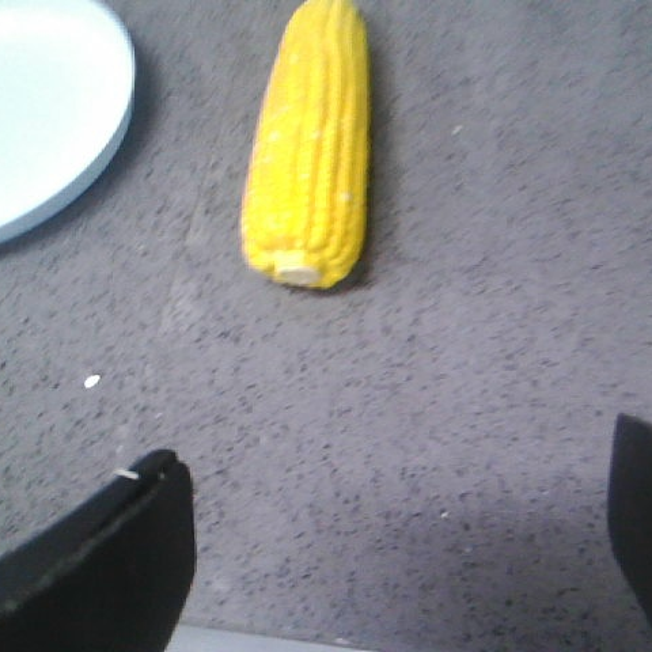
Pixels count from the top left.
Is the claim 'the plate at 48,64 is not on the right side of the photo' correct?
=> Yes.
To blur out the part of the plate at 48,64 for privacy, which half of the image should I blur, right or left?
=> Left.
